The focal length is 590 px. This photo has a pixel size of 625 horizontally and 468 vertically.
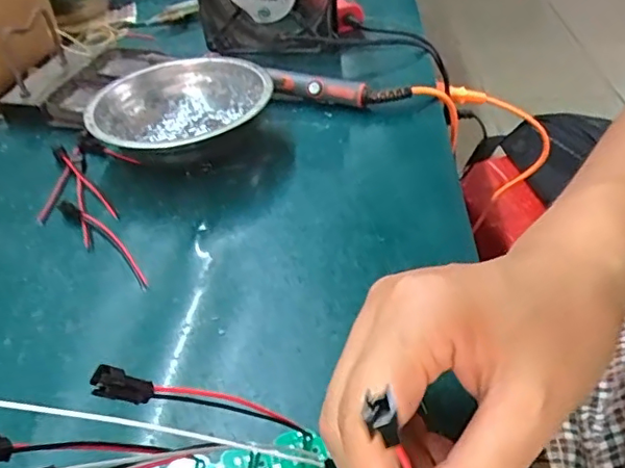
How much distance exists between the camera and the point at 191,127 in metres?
0.42

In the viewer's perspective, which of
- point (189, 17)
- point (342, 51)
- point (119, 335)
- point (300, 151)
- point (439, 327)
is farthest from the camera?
point (189, 17)

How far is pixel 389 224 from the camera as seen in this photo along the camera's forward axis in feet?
1.18

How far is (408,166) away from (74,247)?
0.22m

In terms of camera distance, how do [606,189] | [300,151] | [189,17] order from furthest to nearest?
[189,17] > [300,151] > [606,189]

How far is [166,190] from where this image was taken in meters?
0.40

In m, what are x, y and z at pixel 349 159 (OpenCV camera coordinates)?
(0.026, -0.052, 0.410)

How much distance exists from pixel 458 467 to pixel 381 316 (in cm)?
5.2

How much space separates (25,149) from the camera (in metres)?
0.45

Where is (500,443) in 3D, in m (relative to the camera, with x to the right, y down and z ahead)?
(0.058, 0.065, 0.183)

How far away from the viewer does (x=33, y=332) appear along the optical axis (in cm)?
31.3

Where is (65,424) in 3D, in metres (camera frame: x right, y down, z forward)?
(-0.113, 0.087, 0.270)

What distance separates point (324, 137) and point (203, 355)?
20.4 centimetres

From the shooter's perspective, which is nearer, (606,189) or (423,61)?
(606,189)

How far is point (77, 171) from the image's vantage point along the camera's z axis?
413 mm

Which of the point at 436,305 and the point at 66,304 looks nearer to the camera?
the point at 436,305

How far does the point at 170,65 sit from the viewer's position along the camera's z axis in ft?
1.49

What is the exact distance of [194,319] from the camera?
0.30 meters

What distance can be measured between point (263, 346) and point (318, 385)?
0.04 m

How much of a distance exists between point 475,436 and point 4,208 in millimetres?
345

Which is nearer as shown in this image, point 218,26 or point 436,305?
point 436,305

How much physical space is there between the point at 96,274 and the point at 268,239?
0.10 m

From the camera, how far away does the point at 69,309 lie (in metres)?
0.32
